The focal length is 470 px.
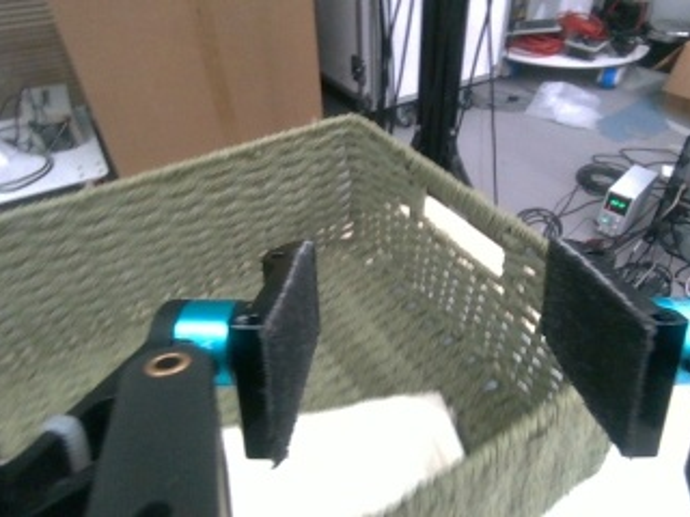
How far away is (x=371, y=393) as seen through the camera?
0.30 metres

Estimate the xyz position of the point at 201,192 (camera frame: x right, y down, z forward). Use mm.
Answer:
(-95, -44, 323)

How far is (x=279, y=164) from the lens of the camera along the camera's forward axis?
0.34 metres

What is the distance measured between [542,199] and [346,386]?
154.1cm

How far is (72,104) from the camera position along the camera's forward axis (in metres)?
1.88

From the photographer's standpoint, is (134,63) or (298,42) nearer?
(134,63)

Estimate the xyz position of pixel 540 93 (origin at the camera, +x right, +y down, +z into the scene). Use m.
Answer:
(0.972, -0.820, 2.250)

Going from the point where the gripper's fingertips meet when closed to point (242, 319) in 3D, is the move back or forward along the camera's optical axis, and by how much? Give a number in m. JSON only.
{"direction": "back", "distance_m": 0.029}

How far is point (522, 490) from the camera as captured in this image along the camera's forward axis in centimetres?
19.5

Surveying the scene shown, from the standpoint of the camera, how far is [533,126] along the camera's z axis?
6.787 feet

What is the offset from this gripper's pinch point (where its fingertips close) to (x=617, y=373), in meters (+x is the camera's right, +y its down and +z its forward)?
(0.028, 0.011, -0.035)

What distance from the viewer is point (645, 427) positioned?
72 millimetres

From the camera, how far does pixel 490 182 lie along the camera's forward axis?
5.689 feet

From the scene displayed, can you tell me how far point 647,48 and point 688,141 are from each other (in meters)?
1.67

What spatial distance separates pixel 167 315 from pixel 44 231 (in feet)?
0.81

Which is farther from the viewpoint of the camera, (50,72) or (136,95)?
(50,72)

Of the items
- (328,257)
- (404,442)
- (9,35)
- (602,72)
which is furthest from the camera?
(602,72)

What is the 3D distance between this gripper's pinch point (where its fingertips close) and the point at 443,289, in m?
0.22

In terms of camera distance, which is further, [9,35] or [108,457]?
[9,35]

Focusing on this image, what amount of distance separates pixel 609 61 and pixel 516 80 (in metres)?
0.46

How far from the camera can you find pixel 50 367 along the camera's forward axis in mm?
328

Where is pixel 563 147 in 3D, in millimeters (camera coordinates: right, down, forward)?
(931, -472, 1914)

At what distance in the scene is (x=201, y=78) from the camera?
60.83 inches

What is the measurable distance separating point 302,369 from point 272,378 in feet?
0.05

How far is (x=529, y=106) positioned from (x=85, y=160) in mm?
1908

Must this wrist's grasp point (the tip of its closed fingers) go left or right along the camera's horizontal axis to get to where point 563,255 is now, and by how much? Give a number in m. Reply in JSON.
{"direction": "right", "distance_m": 0.028}

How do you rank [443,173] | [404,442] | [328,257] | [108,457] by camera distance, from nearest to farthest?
[108,457] → [404,442] → [443,173] → [328,257]
